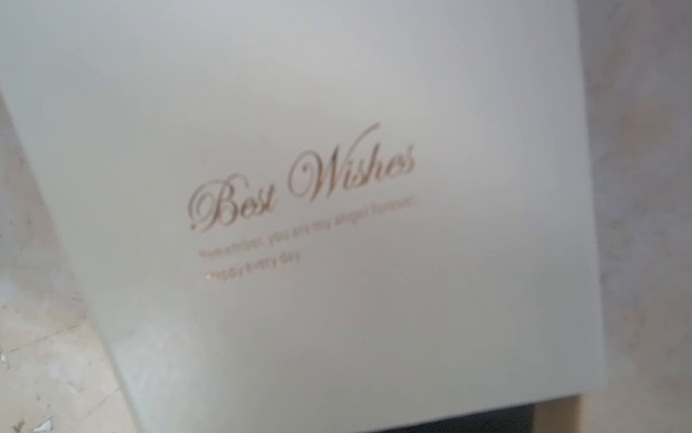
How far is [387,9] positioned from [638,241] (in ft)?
0.297

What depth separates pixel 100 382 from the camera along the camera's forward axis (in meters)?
0.117

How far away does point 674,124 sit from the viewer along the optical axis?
11.3 cm

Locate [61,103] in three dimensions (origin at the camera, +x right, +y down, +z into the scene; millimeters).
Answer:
(-52, -19, 69)

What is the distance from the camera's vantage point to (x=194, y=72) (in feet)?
0.231

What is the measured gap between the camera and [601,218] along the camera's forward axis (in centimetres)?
11.6

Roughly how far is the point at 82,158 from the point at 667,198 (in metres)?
0.137

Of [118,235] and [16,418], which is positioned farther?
[16,418]

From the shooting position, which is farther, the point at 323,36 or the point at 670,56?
the point at 670,56

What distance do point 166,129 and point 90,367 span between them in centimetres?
8.9

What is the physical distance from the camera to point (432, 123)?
0.075m

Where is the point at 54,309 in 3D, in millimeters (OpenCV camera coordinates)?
(-90, 27, 112)

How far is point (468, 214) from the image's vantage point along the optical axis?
0.252 feet

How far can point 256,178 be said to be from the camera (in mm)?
73

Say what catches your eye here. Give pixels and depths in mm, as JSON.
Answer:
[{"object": "drawer-style jewelry box", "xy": [310, 53], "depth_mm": 72}]

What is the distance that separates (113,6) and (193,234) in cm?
3.9

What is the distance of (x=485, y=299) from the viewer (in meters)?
0.078

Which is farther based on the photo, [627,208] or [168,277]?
[627,208]
